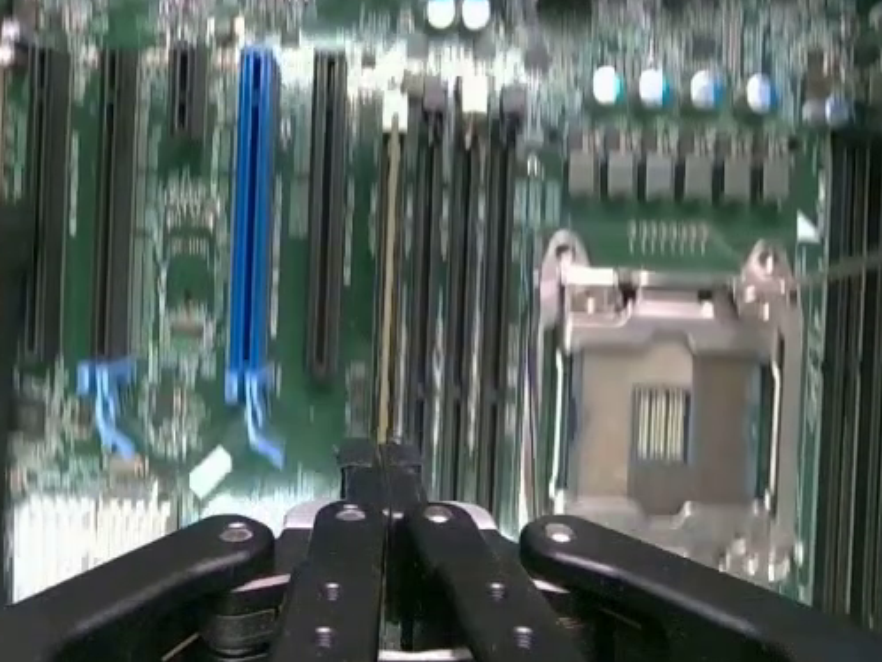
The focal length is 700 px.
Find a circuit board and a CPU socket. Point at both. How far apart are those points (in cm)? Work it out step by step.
Circuit board: pixel (640, 117), depth ≈ 19.7 cm
CPU socket: pixel (668, 406), depth ≈ 19.4 cm
Offset across the image ≈ 8.2 cm
Depth offset = 19.7 − 19.4 = 0.3 cm
Total distance = √(offset across the image² + depth offset²) = √(8.2² + 0.3²) = 8.2 cm
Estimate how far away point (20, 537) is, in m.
0.20
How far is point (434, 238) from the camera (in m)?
0.20
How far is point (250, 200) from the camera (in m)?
0.20
